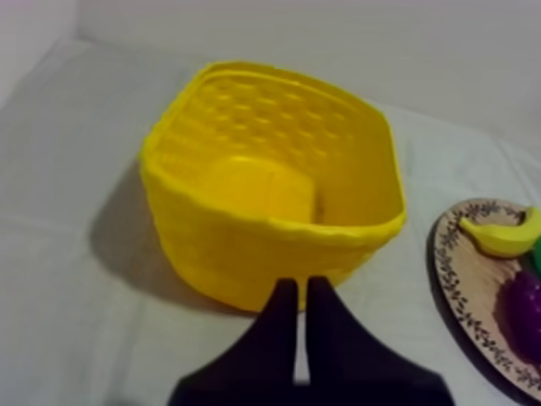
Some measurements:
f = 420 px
How far from the camera would you say the spot at (381,125) is?

396 mm.

What's the distance between the spot at (446,23) and the spot at (168,162)?

529 mm.

Is the spot at (168,162) nearer to the camera than the spot at (446,23), or the other way round?

The spot at (168,162).

Between the spot at (231,270) and the spot at (372,161), what's the distance?

190 mm.

How far away does the spot at (231,270) sit from the point where this was shot?

283 mm.

How much further away from here is the spot at (172,150) than the spot at (156,381)?

76 mm.

Estimate how far from the lens the spot at (372,161) is.

397 mm.

